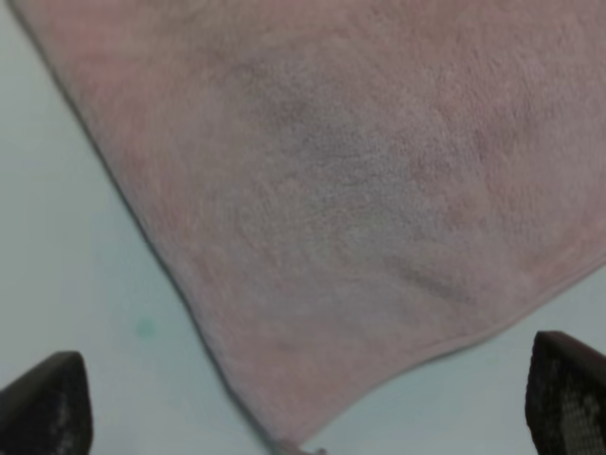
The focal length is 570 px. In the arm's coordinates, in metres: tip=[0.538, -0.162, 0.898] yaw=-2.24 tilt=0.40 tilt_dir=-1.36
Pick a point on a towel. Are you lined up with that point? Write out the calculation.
Towel: pixel (331, 190)
Spot straight below the gripper: (217, 268)
Gap right in the picture ≈ 0.049 m
Gap up in the picture ≈ 0.035 m
Picture right, in the arm's axes = (cos(yaw), sin(yaw)) = (cos(-2.24), sin(-2.24)) = (-0.620, -0.784)
Picture up, in the arm's axes = (-sin(yaw), cos(yaw)) = (0.784, -0.620)
Move = gap right × picture right + gap up × picture up = 0.049 × (-0.620, -0.784) + 0.035 × (0.784, -0.620) = (-0.003, -0.060) m
New position = tip + move = (0.538, -0.162) + (-0.003, -0.060) = (0.535, -0.222) m
Distance to move = √((-0.003)² + (-0.060)²) = 0.060 m
Lined up (within 0.02 m)? 0.060 ≥ 0.02, so no
